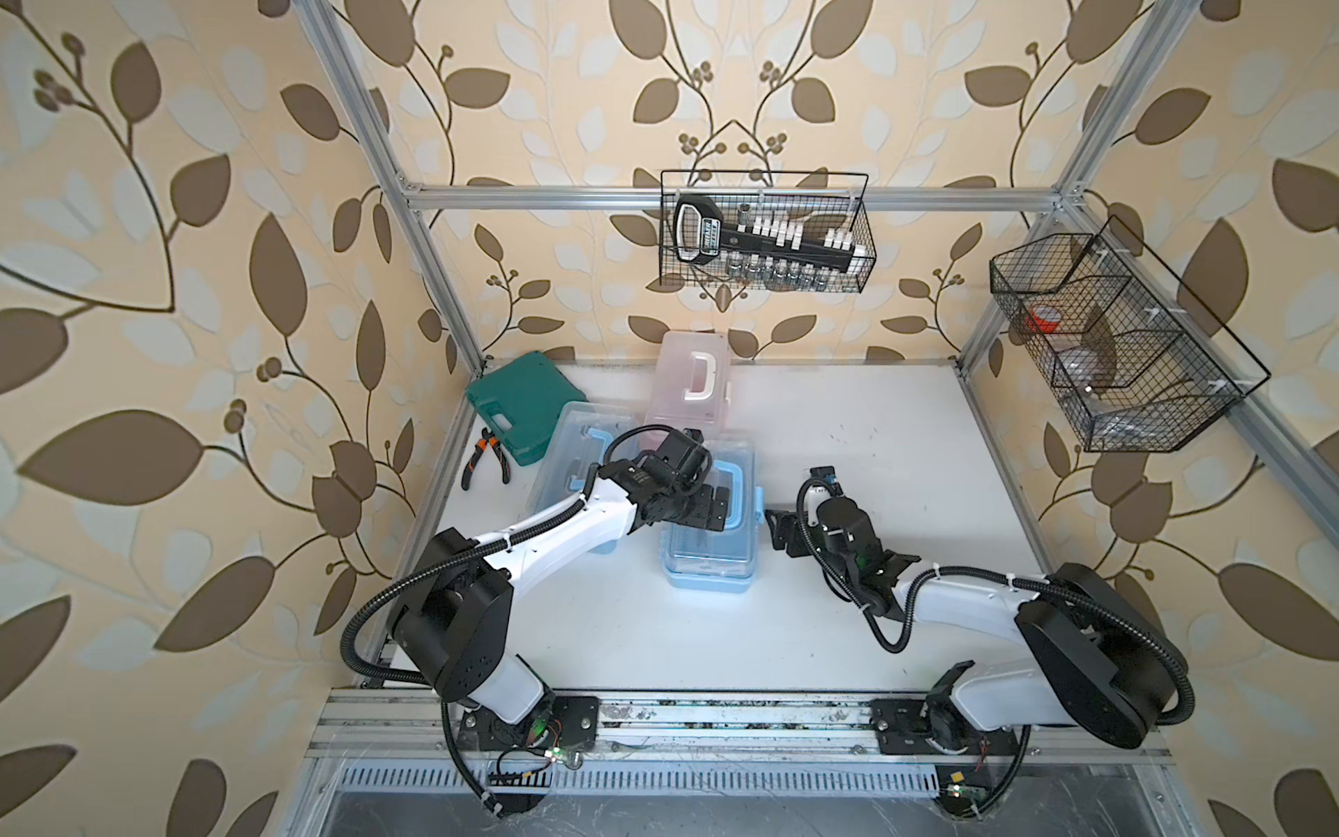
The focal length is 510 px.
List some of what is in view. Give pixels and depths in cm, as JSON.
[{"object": "pink toolbox with clear lid", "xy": [691, 383], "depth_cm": 102.3}, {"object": "red tape roll", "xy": [1043, 318], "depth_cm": 82.0}, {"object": "green plastic tool case", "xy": [531, 393], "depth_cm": 111.2}]
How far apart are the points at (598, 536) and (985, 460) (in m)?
0.868
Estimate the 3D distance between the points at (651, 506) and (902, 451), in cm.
66.4
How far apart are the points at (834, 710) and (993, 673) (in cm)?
26.0
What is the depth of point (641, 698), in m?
0.783
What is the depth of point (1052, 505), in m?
0.982
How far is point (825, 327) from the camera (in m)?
1.183
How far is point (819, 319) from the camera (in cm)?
117.0
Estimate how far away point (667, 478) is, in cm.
66.2
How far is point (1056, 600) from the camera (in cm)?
49.2
